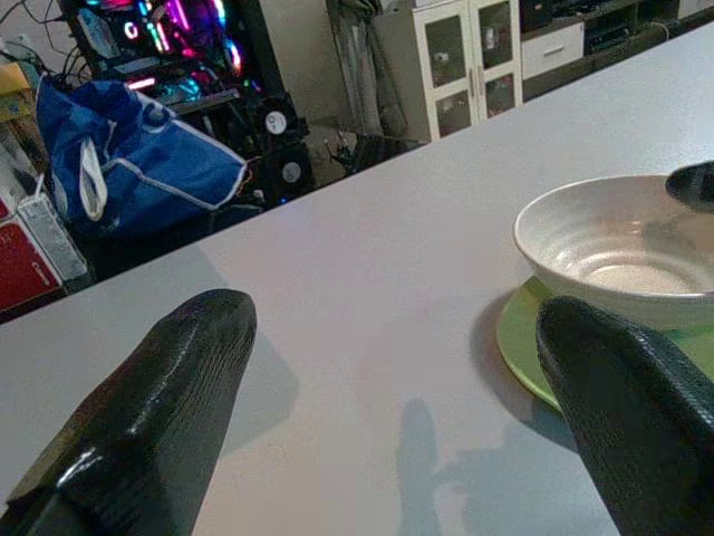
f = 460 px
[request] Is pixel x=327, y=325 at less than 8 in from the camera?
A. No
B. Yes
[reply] A
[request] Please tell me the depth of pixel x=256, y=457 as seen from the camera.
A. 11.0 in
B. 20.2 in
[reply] A
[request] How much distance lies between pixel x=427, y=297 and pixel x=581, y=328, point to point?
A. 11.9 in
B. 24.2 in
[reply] A
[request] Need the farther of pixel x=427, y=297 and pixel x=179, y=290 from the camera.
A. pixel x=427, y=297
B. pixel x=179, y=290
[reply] B
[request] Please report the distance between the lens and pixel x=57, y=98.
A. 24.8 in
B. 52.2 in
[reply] A
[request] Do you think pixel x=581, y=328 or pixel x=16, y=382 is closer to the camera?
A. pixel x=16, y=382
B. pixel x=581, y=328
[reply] B
